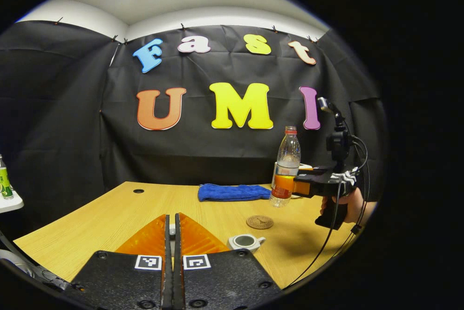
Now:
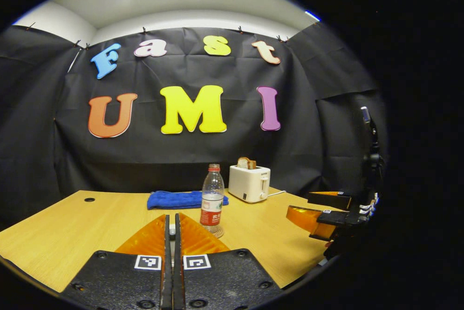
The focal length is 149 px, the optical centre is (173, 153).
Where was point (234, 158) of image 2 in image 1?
[279, 155]
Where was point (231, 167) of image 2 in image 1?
[276, 163]
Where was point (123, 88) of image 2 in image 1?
[171, 83]
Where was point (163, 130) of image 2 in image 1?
[214, 124]
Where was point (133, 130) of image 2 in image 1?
[183, 124]
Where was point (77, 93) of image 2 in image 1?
[122, 86]
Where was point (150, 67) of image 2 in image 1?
[197, 63]
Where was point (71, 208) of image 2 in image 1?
[120, 200]
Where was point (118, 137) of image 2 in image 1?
[168, 130]
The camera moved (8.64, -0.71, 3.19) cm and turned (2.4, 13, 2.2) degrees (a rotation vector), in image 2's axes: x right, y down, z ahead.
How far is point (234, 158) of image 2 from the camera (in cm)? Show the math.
Match in image 1: (279, 155)
Lens distortion: too large to triangulate
Depth ≈ 72.5 cm
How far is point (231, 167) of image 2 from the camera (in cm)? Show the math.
Match in image 1: (276, 163)
Lens distortion: too large to triangulate
Depth ≈ 66.6 cm
